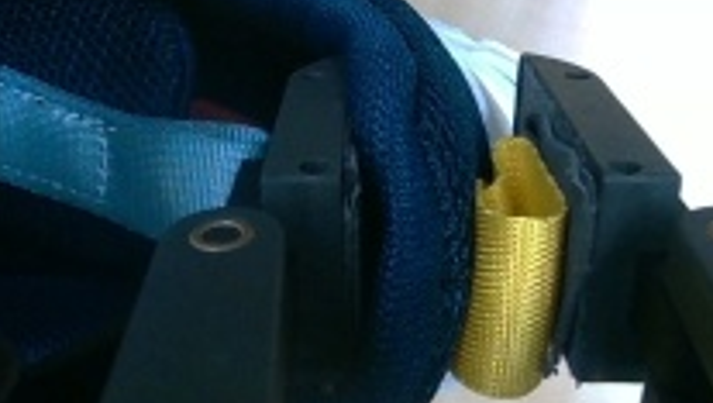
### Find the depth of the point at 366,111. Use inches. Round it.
roughly 4 in

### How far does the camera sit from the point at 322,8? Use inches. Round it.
roughly 4 in

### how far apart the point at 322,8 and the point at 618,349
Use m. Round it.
roughly 0.06 m

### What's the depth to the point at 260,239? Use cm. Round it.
roughly 8 cm

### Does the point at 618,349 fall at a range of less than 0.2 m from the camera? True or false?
true

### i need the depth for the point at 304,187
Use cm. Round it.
roughly 8 cm

